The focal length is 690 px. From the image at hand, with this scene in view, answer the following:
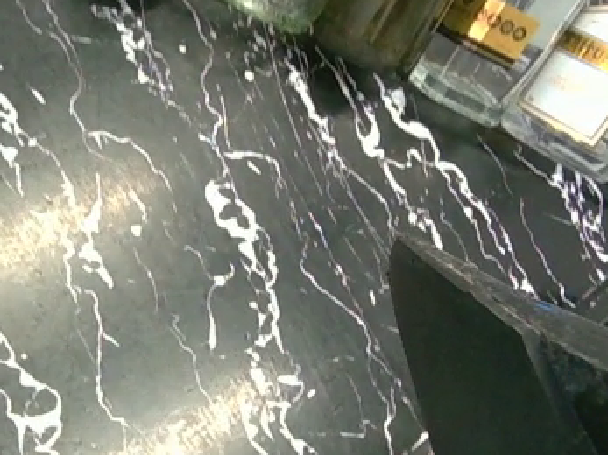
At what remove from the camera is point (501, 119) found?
0.518 meters

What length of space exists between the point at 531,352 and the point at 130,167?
1.071 feet

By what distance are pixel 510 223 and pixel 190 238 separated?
264 millimetres

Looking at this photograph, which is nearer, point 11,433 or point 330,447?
point 11,433

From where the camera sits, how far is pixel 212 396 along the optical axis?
38.6cm

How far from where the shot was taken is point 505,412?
104 millimetres

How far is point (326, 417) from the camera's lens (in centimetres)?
42.2

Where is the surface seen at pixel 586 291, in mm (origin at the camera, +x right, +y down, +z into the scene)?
(215, 48, 572)

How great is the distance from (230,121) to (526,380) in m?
0.357

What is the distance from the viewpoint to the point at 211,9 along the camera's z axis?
17.63 inches

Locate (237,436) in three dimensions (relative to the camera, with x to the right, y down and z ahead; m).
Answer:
(-0.038, 0.115, 0.389)

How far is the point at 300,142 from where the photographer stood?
46.0 centimetres

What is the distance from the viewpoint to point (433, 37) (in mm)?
475

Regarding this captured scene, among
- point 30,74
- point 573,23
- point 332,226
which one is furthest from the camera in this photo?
point 573,23

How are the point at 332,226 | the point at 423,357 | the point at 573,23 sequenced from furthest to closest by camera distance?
the point at 573,23
the point at 332,226
the point at 423,357

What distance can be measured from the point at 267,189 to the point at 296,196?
2.2 centimetres

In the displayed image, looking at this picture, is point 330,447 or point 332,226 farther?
point 332,226

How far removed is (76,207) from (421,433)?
10.08 inches

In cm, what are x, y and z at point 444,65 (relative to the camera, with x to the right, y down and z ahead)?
(9.4, -11.1, 47.8)

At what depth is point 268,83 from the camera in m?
0.459

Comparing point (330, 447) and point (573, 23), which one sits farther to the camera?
point (573, 23)

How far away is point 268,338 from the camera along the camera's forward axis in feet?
1.355

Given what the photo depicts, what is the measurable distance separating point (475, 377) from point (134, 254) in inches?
11.55
